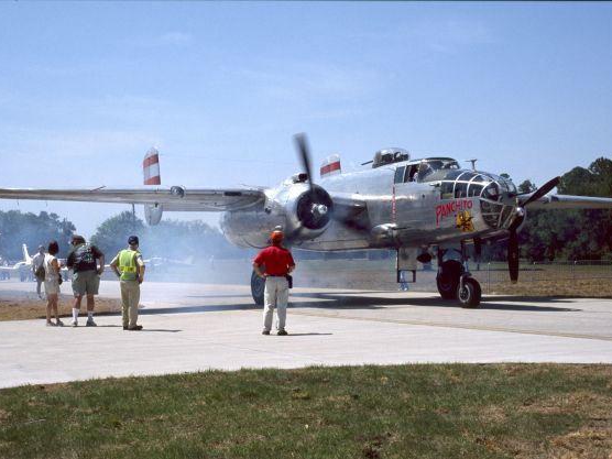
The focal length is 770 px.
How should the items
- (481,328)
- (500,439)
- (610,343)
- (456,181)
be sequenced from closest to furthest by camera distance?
(500,439), (610,343), (481,328), (456,181)

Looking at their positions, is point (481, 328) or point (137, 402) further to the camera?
point (481, 328)

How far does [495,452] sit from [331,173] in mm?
22730

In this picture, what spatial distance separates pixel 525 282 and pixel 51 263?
26.2 m

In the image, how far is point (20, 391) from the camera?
915cm

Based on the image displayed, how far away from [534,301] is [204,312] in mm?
10847

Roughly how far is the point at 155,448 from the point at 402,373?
391 centimetres

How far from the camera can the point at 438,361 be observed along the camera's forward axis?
11.0 meters

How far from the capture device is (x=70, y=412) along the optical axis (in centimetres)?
821

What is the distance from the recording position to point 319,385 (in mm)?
9187

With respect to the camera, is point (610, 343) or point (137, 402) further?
point (610, 343)

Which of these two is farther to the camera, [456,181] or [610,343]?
[456,181]

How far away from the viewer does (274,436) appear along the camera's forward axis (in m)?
7.20

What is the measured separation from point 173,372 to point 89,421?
272 cm

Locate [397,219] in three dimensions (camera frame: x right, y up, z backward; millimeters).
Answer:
(2837, 306, -23859)

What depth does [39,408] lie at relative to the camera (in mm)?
8298

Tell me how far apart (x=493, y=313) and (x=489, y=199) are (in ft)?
10.1

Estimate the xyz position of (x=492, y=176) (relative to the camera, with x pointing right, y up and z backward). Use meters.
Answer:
(5.23, 1.48, -21.64)

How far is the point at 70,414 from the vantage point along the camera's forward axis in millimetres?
8139

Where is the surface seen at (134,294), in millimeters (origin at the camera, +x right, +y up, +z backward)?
(-3822, -1450, -17303)

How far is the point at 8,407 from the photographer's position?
8315mm

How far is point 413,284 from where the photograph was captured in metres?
41.6

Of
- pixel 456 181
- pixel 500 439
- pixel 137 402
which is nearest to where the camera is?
pixel 500 439
